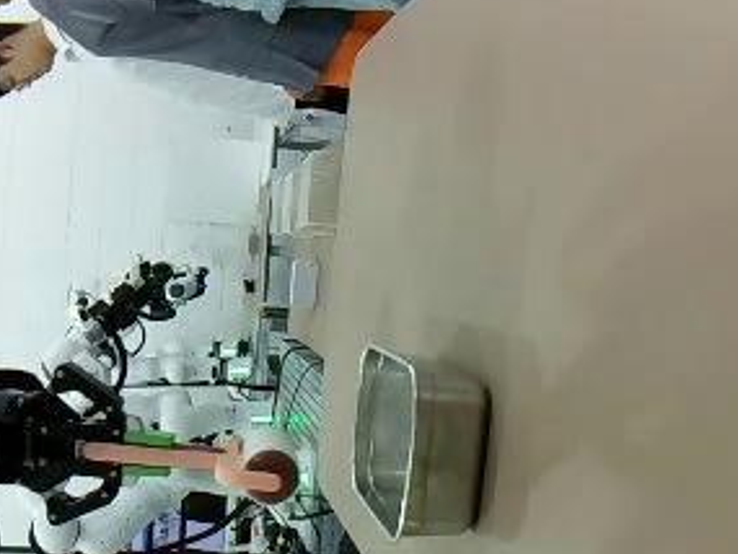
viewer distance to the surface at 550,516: 0.518m
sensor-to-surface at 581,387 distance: 0.500m
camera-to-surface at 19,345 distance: 4.688m
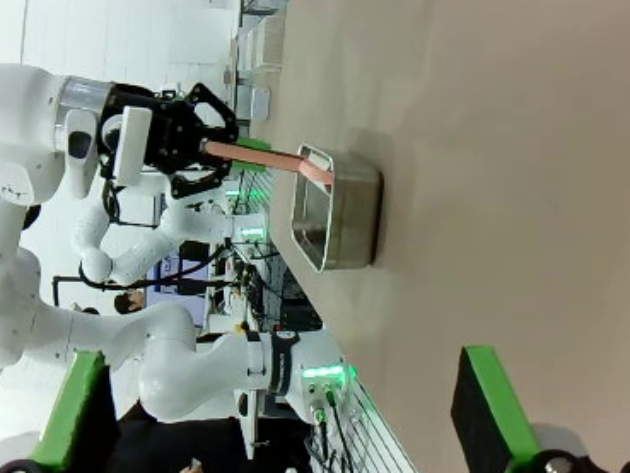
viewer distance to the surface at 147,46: 4.609m
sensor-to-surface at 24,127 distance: 0.608m
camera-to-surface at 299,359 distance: 1.151m
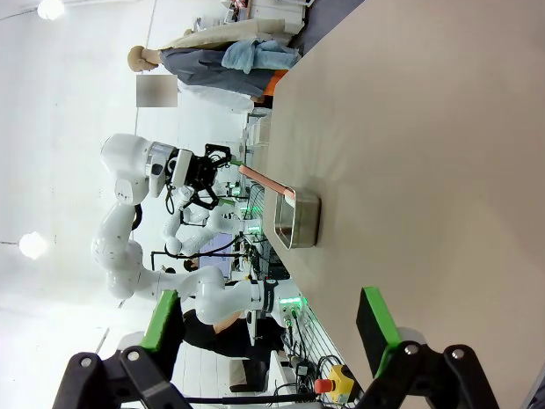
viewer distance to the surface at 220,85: 1.802m
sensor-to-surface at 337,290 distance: 0.530m
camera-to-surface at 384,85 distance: 0.408m
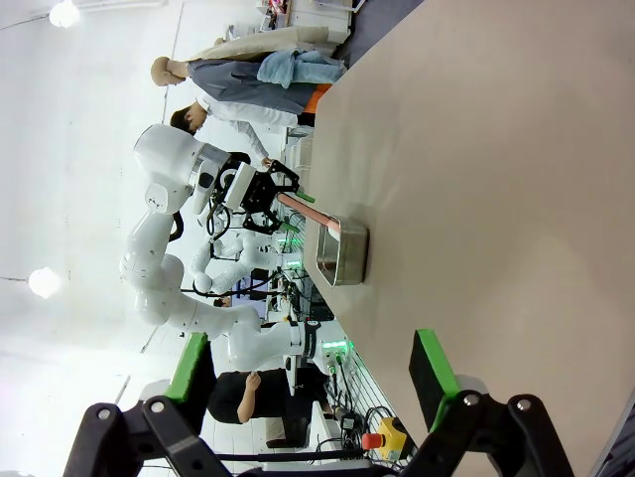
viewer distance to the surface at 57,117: 3.857m
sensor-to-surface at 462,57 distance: 0.352m
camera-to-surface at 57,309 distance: 4.238m
